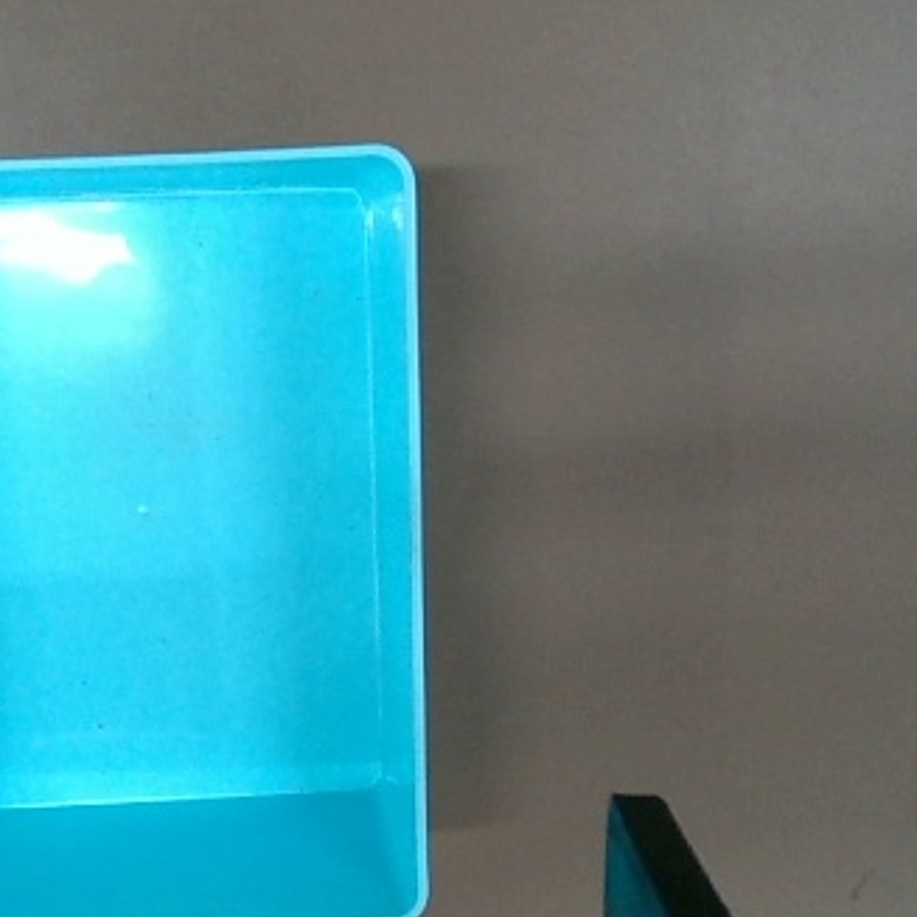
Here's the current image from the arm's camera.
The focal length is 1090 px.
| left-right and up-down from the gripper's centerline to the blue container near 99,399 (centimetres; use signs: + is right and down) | (-11.0, -5.4) |
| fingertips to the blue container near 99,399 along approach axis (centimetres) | 35.2 |
